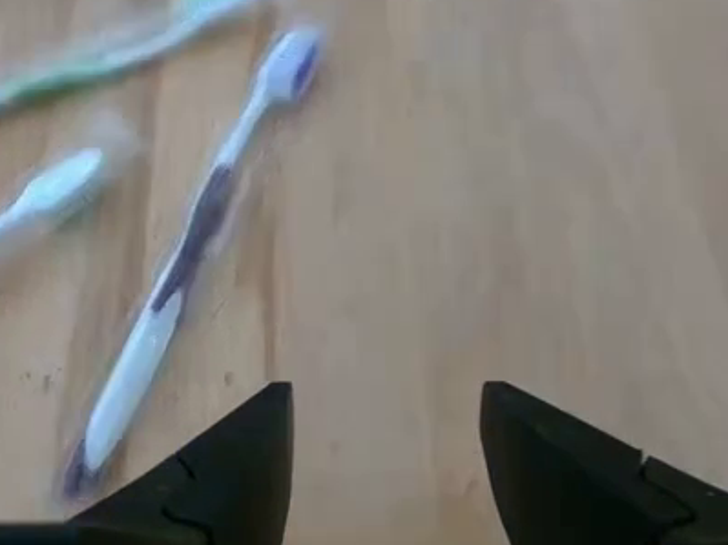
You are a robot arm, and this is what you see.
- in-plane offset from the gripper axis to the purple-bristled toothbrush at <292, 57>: Left: 2.4 cm, up: 6.5 cm.
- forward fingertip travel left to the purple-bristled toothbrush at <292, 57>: 14.1 cm.
